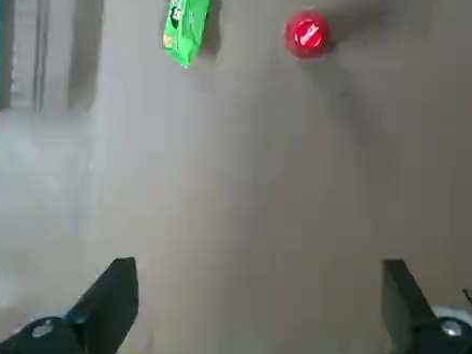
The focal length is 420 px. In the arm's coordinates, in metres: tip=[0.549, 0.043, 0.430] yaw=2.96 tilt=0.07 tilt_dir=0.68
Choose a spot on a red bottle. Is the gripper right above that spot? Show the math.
Red bottle: at (307, 33)
Spot straight below the gripper: (294, 106)
Error right in the image ≈ 0.018 m
Error up in the image ≈ 0.092 m
Image right, in the arm's axes = (cos(yaw), sin(yaw)) = (cos(2.96), sin(2.96)) = (-0.984, 0.181)
Image up, in the arm's axes = (-sin(yaw), cos(yaw)) = (-0.181, -0.984)
Move = error right * image right + error up * image up = 0.018 * (-0.984, 0.181) + 0.092 * (-0.181, -0.984) = (-0.034, -0.087) m
Target = tip + move = (0.549, 0.043) + (-0.034, -0.087) = (0.515, -0.044) m
Length of the move = sqrt((-0.034)^2 + (-0.087)^2) = 0.093 m
Lined up (within 0.02 m)? 0.093 >= 0.02, so no
